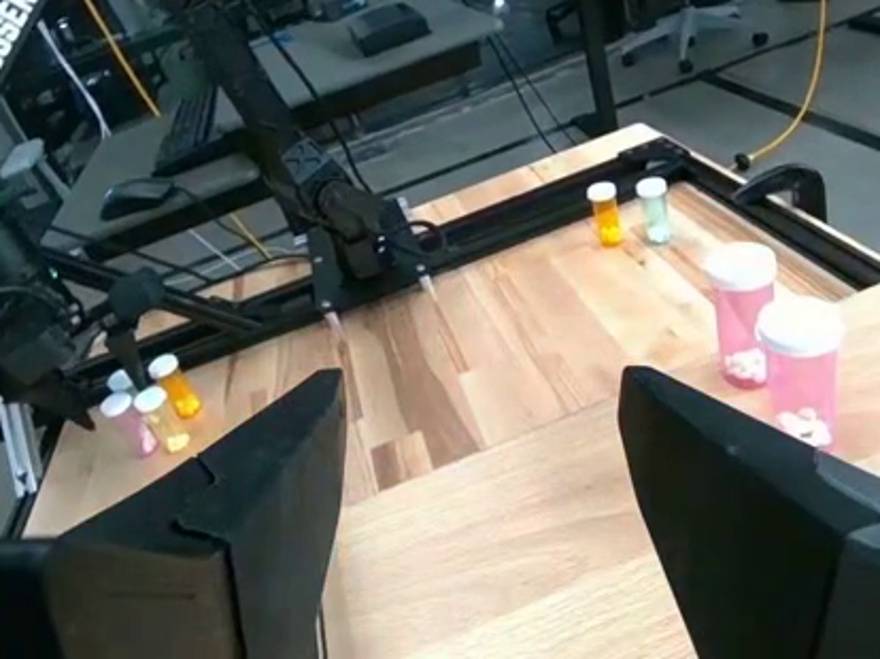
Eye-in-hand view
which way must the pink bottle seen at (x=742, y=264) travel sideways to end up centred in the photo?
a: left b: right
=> a
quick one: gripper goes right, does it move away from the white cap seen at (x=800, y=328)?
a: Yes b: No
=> b
